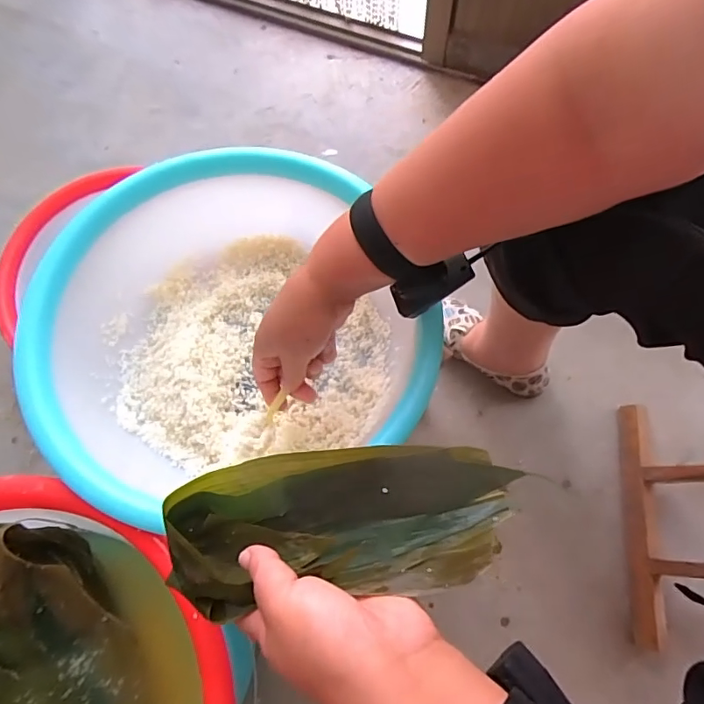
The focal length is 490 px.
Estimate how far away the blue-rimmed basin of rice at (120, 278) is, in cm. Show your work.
Opposite edges: (44, 454), (441, 308)
True size ≈ 41.8 cm
Size in pixels = √((441 - 44)² + (454 - 308)²) = 423 px
Depth = focal length × true size / size in pixels = 490 × 41.8 / 423 = 48.4 cm
